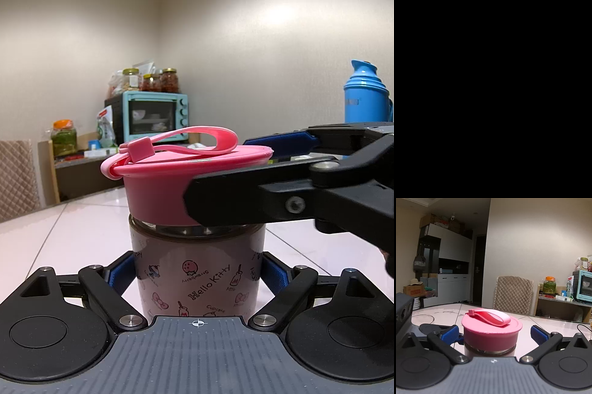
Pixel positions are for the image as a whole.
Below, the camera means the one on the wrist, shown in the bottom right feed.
**Range to the spot at pixel (x=456, y=322)? Tell me briefly.**
The depth is 0.454 m.

**Tell me how far it is between the spot at pixel (x=456, y=322) and the spot at pixel (x=431, y=298). Tell me briefly.**
Around 1.935 m, point to point.

**What depth does the camera see the spot at pixel (x=458, y=211) at? Tell me briefly.**
The spot at pixel (x=458, y=211) sits about 1.817 m away.

**Give me the depth of the spot at pixel (x=555, y=284). Tell me briefly.**
I'd say 1.067 m.

**Is it the spot at pixel (x=560, y=341) or the spot at pixel (x=500, y=328) that's closer to the camera? Tell me briefly.**
The spot at pixel (x=560, y=341) is nearer the lens.

